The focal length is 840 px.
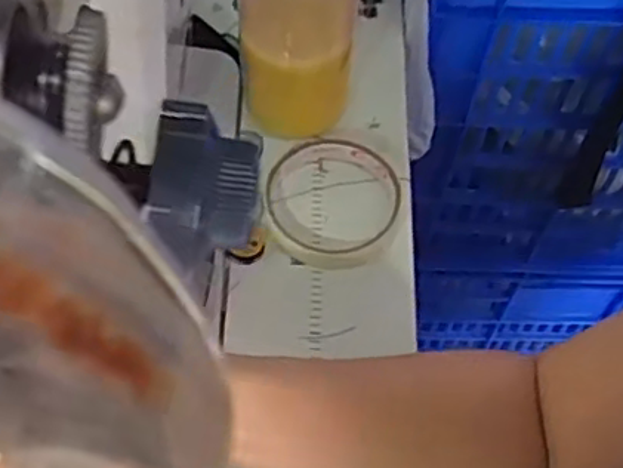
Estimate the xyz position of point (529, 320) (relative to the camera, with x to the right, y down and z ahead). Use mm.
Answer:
(265, 105, 1033)

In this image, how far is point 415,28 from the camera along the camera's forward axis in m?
0.589

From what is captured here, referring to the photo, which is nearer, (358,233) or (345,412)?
(345,412)

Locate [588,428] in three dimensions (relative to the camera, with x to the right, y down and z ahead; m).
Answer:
(0.127, 0.089, 0.391)

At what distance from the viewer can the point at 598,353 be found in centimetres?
39.0

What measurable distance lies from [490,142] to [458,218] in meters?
0.120

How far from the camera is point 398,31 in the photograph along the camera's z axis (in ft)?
2.002

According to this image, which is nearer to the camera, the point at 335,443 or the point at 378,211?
the point at 335,443

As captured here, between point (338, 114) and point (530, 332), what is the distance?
1.968 feet

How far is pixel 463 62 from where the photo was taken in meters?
0.637

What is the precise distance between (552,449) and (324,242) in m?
0.181

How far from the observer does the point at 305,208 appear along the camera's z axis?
1.735 ft

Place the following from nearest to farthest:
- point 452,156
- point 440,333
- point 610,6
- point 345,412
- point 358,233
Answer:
1. point 345,412
2. point 358,233
3. point 610,6
4. point 452,156
5. point 440,333

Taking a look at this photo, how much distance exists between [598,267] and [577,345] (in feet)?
1.775

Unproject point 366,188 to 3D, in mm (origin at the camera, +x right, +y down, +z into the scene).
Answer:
(35, -29, 537)

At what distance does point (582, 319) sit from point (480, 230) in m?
0.261

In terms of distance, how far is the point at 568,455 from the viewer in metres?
0.402

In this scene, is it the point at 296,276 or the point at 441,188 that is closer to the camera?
the point at 296,276

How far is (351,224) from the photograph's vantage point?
0.523m

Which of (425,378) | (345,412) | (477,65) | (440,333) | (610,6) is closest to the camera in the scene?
(345,412)

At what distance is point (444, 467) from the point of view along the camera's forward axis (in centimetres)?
39.5

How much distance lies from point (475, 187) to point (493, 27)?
0.686 ft

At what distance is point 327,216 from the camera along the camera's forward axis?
1.724ft
